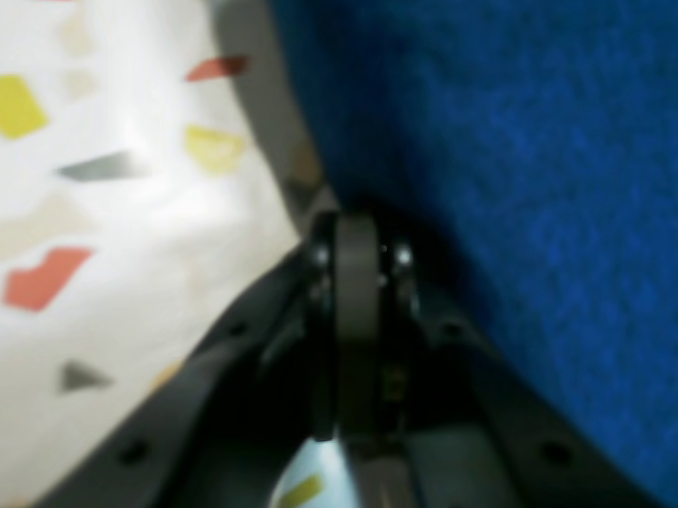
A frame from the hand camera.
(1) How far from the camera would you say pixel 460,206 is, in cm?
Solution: 10.4 cm
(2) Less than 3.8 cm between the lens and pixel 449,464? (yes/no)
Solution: no
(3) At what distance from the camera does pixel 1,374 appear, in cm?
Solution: 9.1 cm
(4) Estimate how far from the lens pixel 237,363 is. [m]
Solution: 0.080 m
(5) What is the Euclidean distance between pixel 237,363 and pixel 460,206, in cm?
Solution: 5.2 cm
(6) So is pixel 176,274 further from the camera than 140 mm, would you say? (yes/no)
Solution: no
